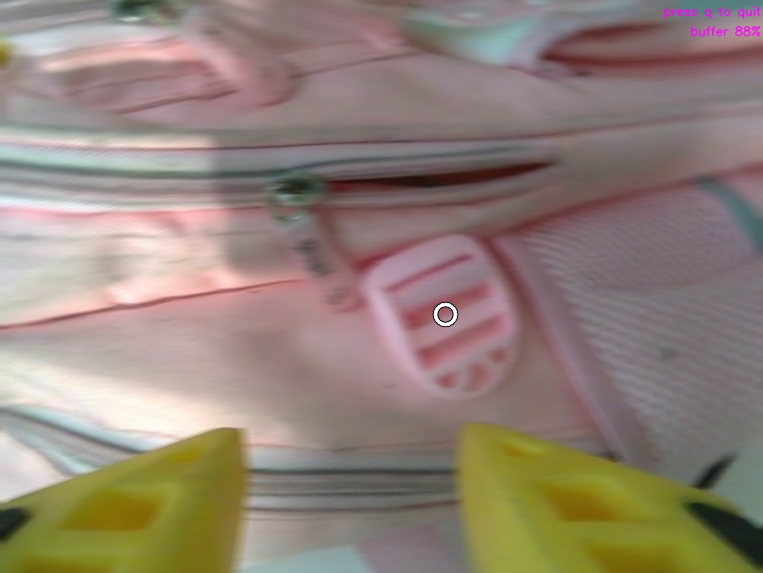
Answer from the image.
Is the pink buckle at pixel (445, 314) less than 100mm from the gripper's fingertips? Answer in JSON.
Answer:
{"answer": true}
